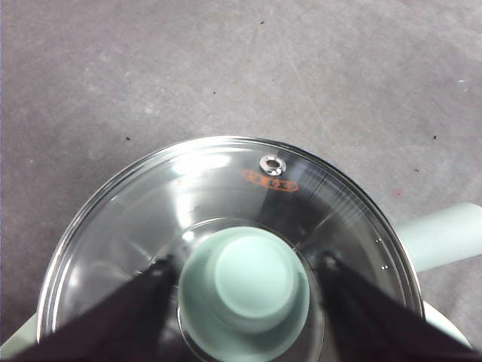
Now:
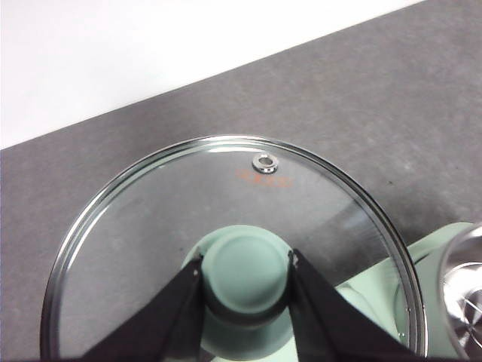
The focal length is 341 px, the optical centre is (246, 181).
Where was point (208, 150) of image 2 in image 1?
moved
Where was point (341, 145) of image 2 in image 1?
[49, 106]
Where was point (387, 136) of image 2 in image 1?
[117, 76]
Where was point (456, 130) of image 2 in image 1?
[209, 45]
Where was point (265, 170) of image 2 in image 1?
moved
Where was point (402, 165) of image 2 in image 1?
[142, 110]
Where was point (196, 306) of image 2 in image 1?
on the gripper
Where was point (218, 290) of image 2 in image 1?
moved
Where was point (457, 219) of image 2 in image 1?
hidden
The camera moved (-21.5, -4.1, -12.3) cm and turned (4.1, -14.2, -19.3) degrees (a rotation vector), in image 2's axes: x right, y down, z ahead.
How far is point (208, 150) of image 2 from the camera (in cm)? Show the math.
Same point in image 1: it moved, so can't triangulate
Estimated depth ≈ 17.5 cm
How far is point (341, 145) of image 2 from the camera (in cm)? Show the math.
Same point in image 1: (49, 106)
Lens distortion: small
Corrected for the turn = (49, 106) rotated by (-4.1, 14.2, 19.3) degrees = (177, 96)
Shift in x = 177 − 341 = -164 px
Pixels from centre = 177 − 246 = -69 px
Depth = (focal length × move right − pixels from centre × move ahead) / shift = (341 × (-21.5) − (-69) × (-12.3)) / (-164) = (-7331.5 − 848.7) / (-164) = -8180.2 / (-164) = 49.9 cm
